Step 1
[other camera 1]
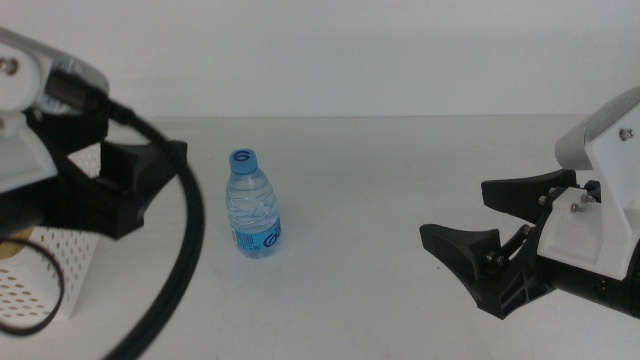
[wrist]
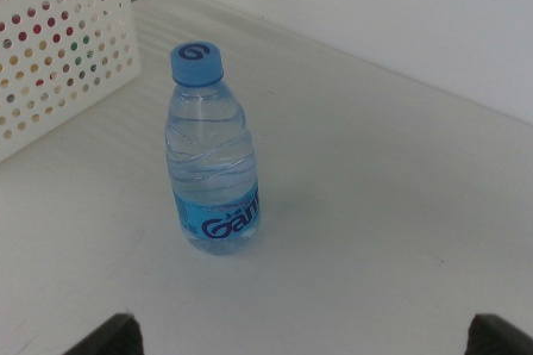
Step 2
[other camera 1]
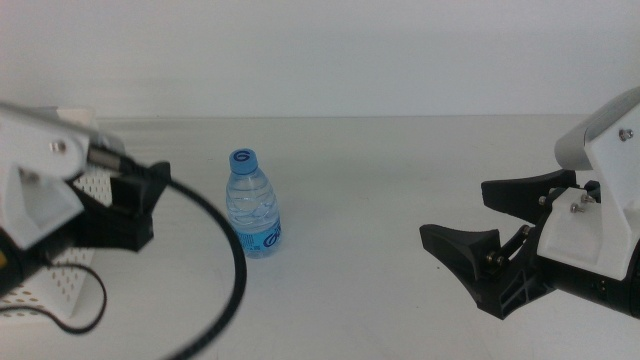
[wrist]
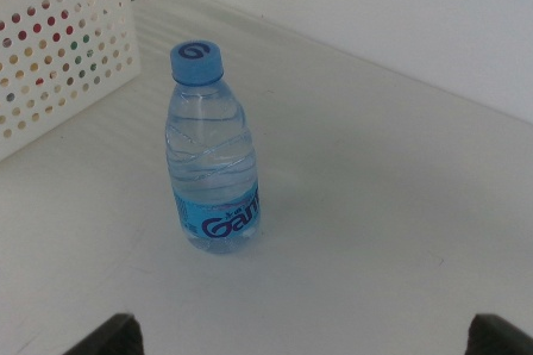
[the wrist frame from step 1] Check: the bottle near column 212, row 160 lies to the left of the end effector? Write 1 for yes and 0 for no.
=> 1
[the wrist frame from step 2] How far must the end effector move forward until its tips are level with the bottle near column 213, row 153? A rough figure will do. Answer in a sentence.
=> Along the gripper's pointing direction, the bottle near column 213, row 153 lies ahead of the fingertips by 24 centimetres.
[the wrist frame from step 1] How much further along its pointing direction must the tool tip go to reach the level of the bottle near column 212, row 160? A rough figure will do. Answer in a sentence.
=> The approach-axis offset between the TCP and the bottle near column 212, row 160 is 24 centimetres.
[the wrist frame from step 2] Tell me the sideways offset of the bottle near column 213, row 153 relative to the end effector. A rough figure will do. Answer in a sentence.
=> The off-center distance of the bottle near column 213, row 153 from the gripper centerline is 5 centimetres to the left.
